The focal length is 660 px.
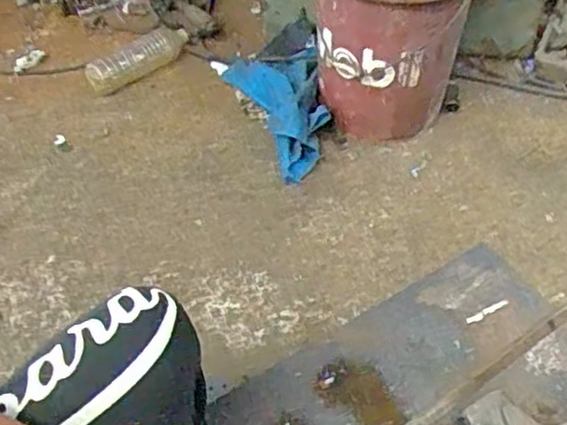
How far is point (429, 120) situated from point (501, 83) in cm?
26.6

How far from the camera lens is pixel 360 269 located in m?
1.144

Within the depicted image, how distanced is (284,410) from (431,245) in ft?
2.120

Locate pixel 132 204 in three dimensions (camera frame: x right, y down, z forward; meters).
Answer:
(-0.278, -0.014, 1.218)

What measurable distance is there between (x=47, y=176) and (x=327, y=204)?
1.750 feet

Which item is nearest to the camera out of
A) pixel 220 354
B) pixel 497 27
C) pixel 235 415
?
pixel 235 415

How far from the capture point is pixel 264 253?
1.162 meters

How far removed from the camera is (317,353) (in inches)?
24.72

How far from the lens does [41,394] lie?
1.442 feet

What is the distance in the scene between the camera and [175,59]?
1447mm

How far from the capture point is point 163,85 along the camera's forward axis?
1415 mm

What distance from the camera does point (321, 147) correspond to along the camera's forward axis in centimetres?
131.7

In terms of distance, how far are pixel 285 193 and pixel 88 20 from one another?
672 millimetres

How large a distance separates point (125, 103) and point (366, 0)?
560mm

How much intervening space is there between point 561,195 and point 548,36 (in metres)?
0.438

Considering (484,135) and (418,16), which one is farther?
(484,135)

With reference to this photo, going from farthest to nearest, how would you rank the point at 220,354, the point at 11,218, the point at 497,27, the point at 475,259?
the point at 497,27
the point at 11,218
the point at 220,354
the point at 475,259

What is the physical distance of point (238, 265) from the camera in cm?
114.7

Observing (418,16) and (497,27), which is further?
(497,27)

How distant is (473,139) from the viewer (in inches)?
53.36

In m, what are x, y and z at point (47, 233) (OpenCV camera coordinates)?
(-0.417, 0.037, 1.169)

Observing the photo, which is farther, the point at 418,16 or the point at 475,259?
the point at 418,16

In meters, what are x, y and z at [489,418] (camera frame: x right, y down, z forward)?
(0.158, 0.158, 0.506)
